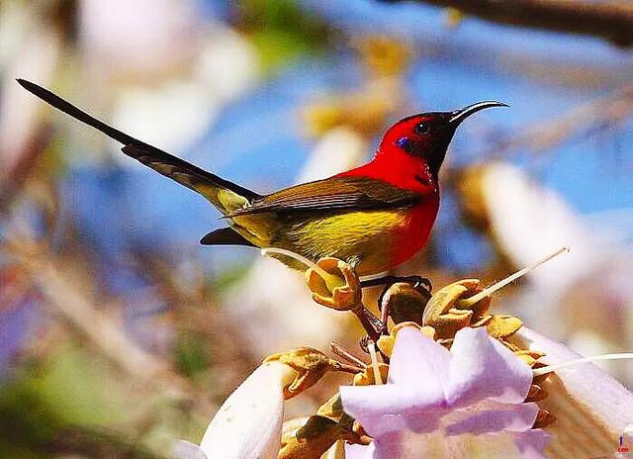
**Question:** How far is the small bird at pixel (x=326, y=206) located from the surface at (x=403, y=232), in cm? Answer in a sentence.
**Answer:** The vector from the small bird at pixel (x=326, y=206) to the surface at (x=403, y=232) has a length of 2 cm.

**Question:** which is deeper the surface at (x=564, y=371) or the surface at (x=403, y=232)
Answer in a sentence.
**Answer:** Between the surface at (x=403, y=232) and the surface at (x=564, y=371), the one that lies farther from the camera is the surface at (x=403, y=232).

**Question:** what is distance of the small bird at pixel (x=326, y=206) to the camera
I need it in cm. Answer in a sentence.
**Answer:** The camera is separated from the small bird at pixel (x=326, y=206) by 38 cm.

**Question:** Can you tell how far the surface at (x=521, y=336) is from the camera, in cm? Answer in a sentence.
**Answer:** As far as I can tell, the surface at (x=521, y=336) is 33 cm from the camera.

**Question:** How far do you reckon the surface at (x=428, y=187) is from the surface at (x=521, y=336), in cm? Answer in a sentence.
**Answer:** The actual distance between the surface at (x=428, y=187) and the surface at (x=521, y=336) is close to 7 cm.

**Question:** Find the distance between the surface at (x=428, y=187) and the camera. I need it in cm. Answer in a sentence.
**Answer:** The surface at (x=428, y=187) lies at roughly 39 cm from the camera.

